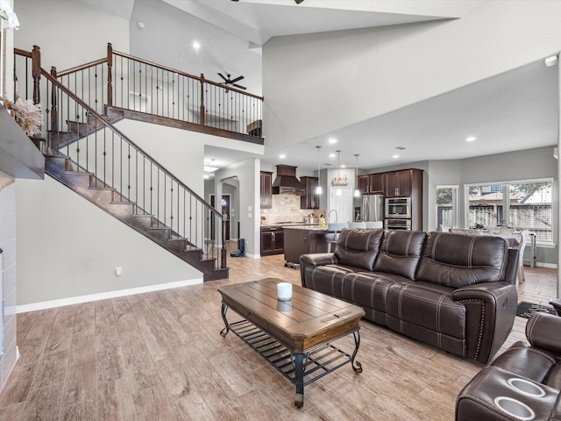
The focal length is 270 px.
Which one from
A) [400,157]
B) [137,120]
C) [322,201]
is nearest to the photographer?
[137,120]

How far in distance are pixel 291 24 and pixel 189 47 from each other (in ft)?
9.64

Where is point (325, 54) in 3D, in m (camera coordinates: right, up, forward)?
(0.83, 2.87, 4.90)

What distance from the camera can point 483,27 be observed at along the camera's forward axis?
2.90 metres

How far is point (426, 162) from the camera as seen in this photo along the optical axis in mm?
7715

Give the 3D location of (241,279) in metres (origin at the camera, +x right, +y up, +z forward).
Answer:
(-0.72, -1.28, 4.91)

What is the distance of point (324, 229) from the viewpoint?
5.91 metres

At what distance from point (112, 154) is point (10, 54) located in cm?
254

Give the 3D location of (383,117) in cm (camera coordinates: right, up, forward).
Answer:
(161, 145, 415)

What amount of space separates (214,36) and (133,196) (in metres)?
4.07

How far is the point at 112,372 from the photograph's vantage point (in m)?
2.10

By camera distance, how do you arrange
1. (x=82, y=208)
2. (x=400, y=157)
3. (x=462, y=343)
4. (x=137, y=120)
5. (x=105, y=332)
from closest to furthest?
(x=462, y=343) → (x=105, y=332) → (x=82, y=208) → (x=137, y=120) → (x=400, y=157)

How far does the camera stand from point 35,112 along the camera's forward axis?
172 cm

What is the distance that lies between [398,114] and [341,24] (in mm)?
1750

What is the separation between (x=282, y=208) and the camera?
9.01 m

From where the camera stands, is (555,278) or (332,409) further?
(555,278)

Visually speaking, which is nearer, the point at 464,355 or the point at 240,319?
the point at 464,355

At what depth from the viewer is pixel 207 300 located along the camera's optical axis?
375 centimetres

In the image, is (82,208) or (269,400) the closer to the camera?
(269,400)

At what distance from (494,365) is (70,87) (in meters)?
7.04

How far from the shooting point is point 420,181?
303 inches

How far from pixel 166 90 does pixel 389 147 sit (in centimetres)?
676

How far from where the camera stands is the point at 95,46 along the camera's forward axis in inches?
207
